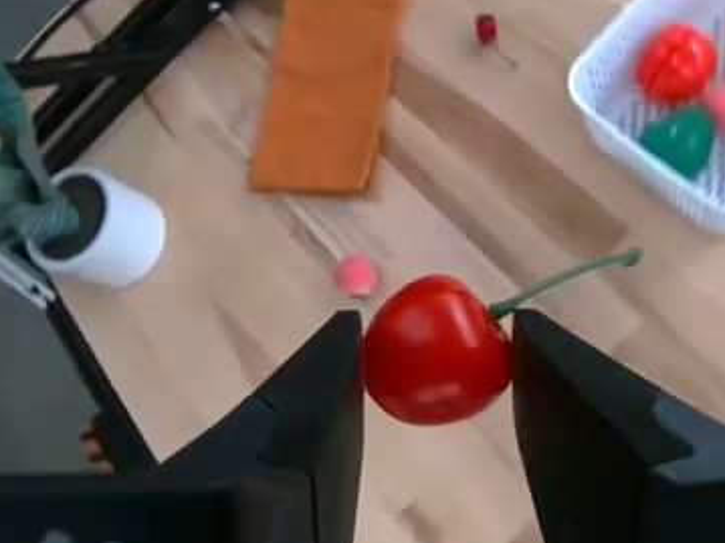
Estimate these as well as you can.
To sit in the horizontal centre of the image, should the red tomato located at (677, 61) move right or left?
[A] left [B] right
A

Does moving the gripper forward 870 millimetres result in the fingertips stopping short of the pink berry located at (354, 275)?
[A] Yes [B] No
B

which way does the pink berry need to move to get to the red tomato located at (677, 61)? left or right?
[A] right [B] left
A

Ignoring left and right, is the red tomato located at (677, 61) up or down from the pink berry in the picture?
[A] up [B] down
A

